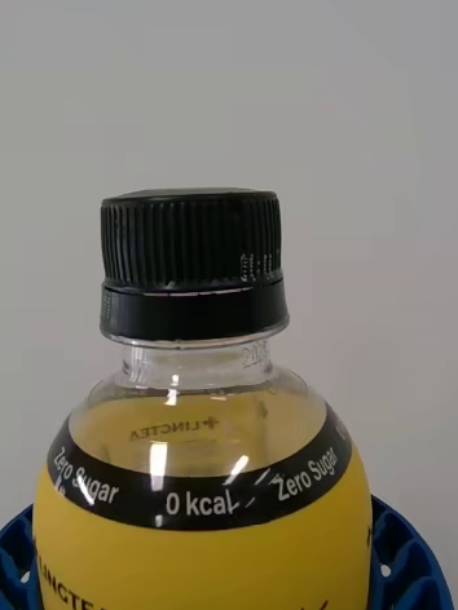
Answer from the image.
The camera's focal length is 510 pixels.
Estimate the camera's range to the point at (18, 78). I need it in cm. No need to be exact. About 27 cm from the camera.
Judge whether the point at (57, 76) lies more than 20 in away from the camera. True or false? False.
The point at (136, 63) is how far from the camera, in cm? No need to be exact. 26 cm from the camera.
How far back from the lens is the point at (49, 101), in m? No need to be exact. I'd estimate 0.27 m.
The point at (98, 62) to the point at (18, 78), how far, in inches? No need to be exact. Straight line: 2 in.
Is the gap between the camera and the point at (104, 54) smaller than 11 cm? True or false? False.
